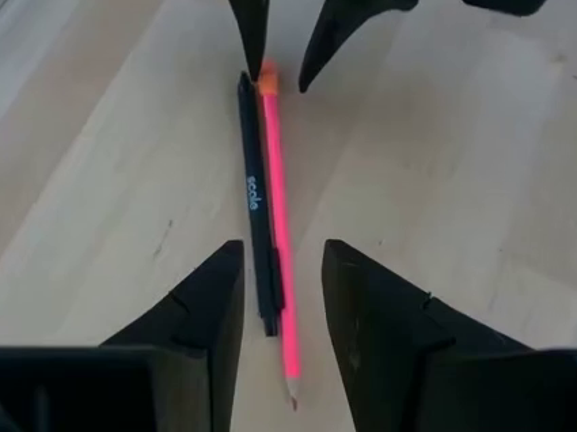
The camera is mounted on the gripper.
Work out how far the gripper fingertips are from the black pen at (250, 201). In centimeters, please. 12.5 cm
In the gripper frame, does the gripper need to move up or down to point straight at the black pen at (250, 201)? down
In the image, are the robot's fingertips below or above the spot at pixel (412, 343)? above
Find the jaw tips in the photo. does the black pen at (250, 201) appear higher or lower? higher
